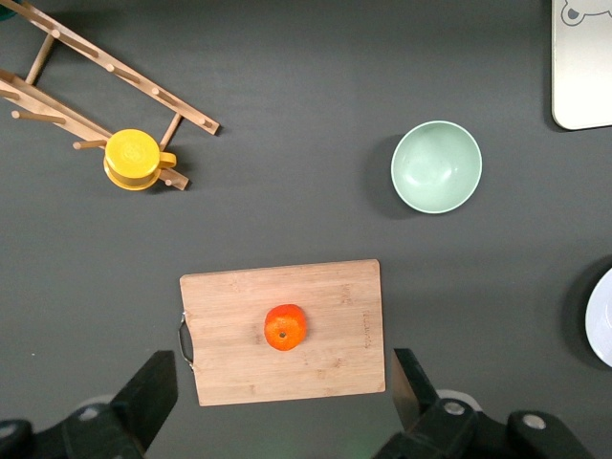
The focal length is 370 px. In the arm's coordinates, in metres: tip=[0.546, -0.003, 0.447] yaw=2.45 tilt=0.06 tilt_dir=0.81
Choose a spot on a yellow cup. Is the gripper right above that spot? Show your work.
Yellow cup: pixel (135, 162)
Going straight down, the gripper lands at: (303, 231)
Error right in the picture ≈ -0.217 m
Error up in the picture ≈ 0.111 m
Picture right, in the arm's axes = (cos(yaw), sin(yaw)) = (cos(2.45), sin(2.45)) = (-0.770, 0.638)
Picture up, in the arm's axes = (-sin(yaw), cos(yaw)) = (-0.638, -0.770)
Move = error right × picture right + error up × picture up = -0.217 × (-0.770, 0.638) + 0.111 × (-0.638, -0.770) = (0.096, -0.224) m
Goal = tip + move = (0.546, -0.003) + (0.096, -0.224) = (0.642, -0.227) m
Distance to move = √(0.096² + (-0.224)²) = 0.244 m
Lined up (within 0.02 m)? 0.244 ≥ 0.02, so no
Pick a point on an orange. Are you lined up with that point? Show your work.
Orange: pixel (285, 327)
Going straight down, the gripper lands at: (303, 231)
Error right in the picture ≈ -0.029 m
Error up in the picture ≈ -0.139 m
Picture right, in the arm's axes = (cos(yaw), sin(yaw)) = (cos(2.45), sin(2.45)) = (-0.770, 0.638)
Picture up, in the arm's axes = (-sin(yaw), cos(yaw)) = (-0.638, -0.770)
Move = error right × picture right + error up × picture up = -0.029 × (-0.770, 0.638) + (-0.139) × (-0.638, -0.770) = (0.111, 0.089) m
Goal = tip + move = (0.546, -0.003) + (0.111, 0.089) = (0.657, 0.086) m
Distance to move = √(0.111² + 0.089²) = 0.142 m
Lined up (within 0.02 m)? 0.142 ≥ 0.02, so no
